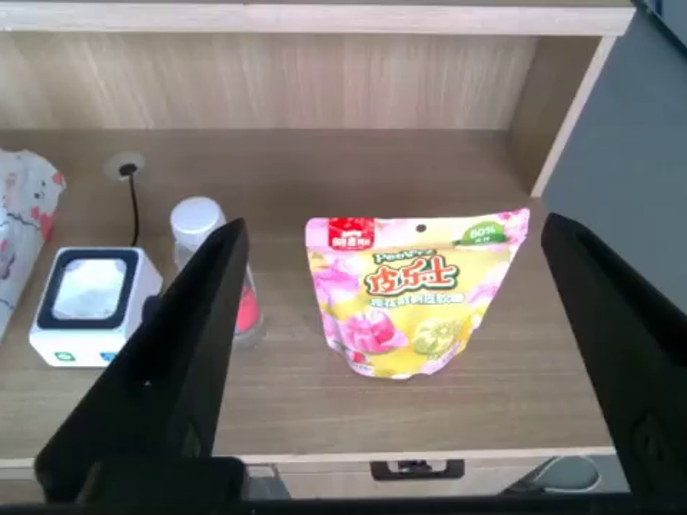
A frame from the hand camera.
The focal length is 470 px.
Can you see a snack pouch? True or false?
True
